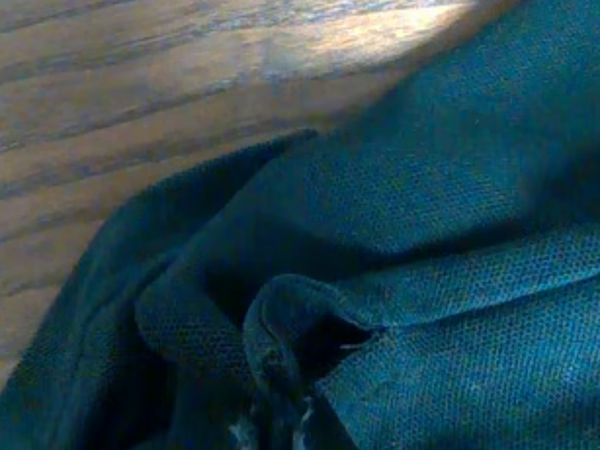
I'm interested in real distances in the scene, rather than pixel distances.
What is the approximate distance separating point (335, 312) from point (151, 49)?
0.213 ft

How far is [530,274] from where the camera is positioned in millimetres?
131

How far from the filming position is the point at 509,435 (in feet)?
0.433

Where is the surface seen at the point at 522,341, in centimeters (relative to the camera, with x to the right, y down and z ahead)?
(4.5, 2.3, 13.1)

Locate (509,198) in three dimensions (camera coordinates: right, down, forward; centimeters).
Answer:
(4.5, -0.6, 13.7)

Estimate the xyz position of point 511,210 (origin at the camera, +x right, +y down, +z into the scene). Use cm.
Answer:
(4.5, -0.3, 13.7)

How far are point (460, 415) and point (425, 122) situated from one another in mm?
61

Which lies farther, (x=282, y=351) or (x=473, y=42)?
(x=473, y=42)

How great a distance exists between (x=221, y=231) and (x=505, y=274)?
0.058m

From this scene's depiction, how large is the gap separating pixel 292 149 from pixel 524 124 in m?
0.053

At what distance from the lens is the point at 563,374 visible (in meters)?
0.133

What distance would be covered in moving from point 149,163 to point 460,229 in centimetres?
6.6

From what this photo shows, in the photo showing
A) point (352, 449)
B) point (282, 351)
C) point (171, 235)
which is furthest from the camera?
point (171, 235)

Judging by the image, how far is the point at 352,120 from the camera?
0.453 ft

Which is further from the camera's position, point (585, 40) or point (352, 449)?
point (585, 40)

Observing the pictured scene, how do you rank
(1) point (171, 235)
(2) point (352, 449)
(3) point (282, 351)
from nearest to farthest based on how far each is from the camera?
(2) point (352, 449) → (3) point (282, 351) → (1) point (171, 235)

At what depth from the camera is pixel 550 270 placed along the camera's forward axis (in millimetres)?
132

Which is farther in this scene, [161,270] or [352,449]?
[161,270]

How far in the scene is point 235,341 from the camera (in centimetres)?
10.6

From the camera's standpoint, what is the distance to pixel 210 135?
0.133m

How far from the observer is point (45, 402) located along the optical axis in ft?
0.403

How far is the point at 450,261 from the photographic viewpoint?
0.426 feet
